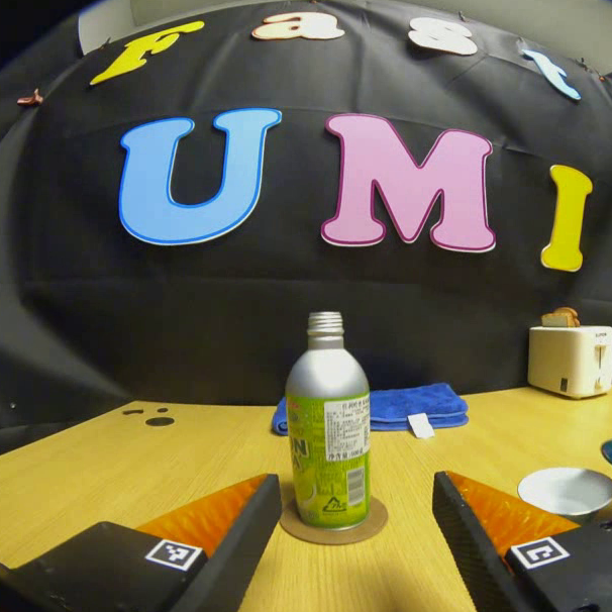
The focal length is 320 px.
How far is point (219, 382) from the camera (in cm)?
56.9
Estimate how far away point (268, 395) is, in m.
0.600
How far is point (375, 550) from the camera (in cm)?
19.5
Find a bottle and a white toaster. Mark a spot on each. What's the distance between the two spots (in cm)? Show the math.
Bottle: pixel (327, 388), depth ≈ 21.4 cm
White toaster: pixel (570, 350), depth ≈ 59.6 cm
Offset across the image ≈ 49.0 cm
Depth offset = 59.6 − 21.4 = 38.2 cm
Distance = √(offset across the image² + depth offset²) = √(49.0² + 38.2²) = 62.1 cm
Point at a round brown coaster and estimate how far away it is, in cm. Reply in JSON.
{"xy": [313, 534], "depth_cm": 21.1}
